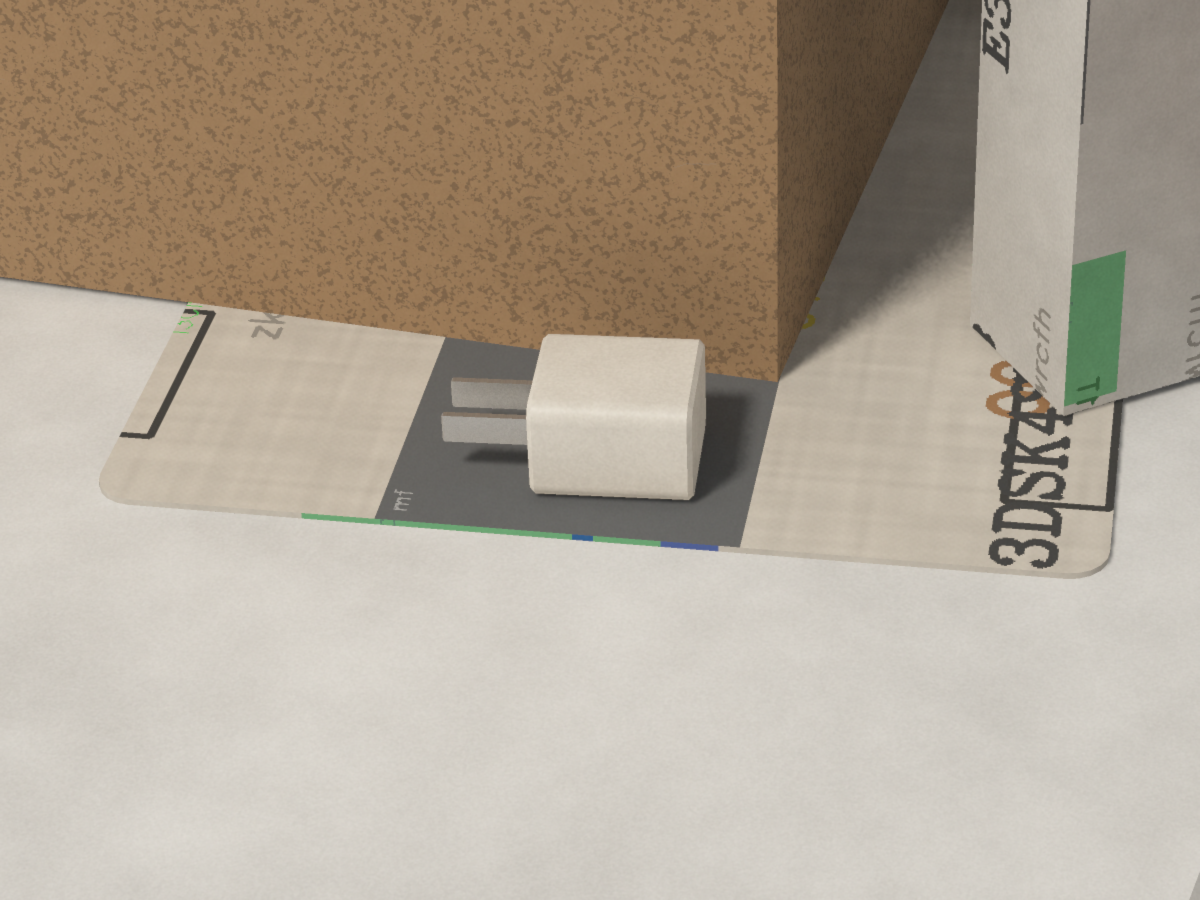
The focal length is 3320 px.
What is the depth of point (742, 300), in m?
0.699
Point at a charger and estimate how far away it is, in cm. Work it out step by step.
Location: (597, 416)
Endpoints: (570, 494), (576, 335)
Size in the image = √((576 - 570)² + (494 - 335)²) = 159 px
Physical size ≈ 3.4 cm
Depth = focal length · physical size / size in the image = 3320 · 3.4 / 159 = 71.0 cm
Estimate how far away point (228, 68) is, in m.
0.703
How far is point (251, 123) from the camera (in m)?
0.709
